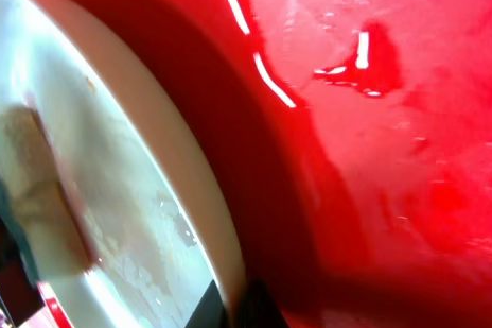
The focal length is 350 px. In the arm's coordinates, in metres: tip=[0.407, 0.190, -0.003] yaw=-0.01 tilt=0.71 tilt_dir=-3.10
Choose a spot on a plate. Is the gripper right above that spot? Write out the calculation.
Plate: at (145, 179)
Where the gripper would land: (248, 283)
Offset right in the image: about -0.043 m
Offset up in the image: about 0.019 m
Image right, in the arm's axes = (cos(yaw), sin(yaw)) = (cos(-0.01), sin(-0.01)) = (1.000, -0.010)
Image up, in the arm's axes = (-sin(yaw), cos(yaw)) = (0.010, 1.000)
Move = offset right * image right + offset up * image up = -0.043 * (1.000, -0.010) + 0.019 * (0.010, 1.000) = (-0.043, 0.019) m
New position = tip + move = (0.407, 0.190) + (-0.043, 0.019) = (0.364, 0.209) m
Distance to move = sqrt((-0.043)^2 + 0.019^2) = 0.047 m
Lined up (within 0.02 m)? 0.047 >= 0.02, so no
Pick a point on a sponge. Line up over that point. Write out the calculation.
Sponge: at (35, 190)
Where the gripper would land: (248, 283)
Offset right in the image: about -0.126 m
Offset up in the image: about -0.012 m (as if seen from straight overhead; perspective puts the point's pixel above the landing spot)
Image right, in the arm's axes = (cos(yaw), sin(yaw)) = (cos(-0.01), sin(-0.01)) = (1.000, -0.010)
Image up, in the arm's axes = (-sin(yaw), cos(yaw)) = (0.010, 1.000)
Move = offset right * image right + offset up * image up = -0.126 * (1.000, -0.010) + (-0.012) * (0.010, 1.000) = (-0.126, -0.011) m
New position = tip + move = (0.407, 0.190) + (-0.126, -0.011) = (0.281, 0.179) m
Distance to move = sqrt((-0.126)^2 + (-0.011)^2) = 0.126 m
Lined up before moving (within 0.02 m)? 0.126 >= 0.02, so no
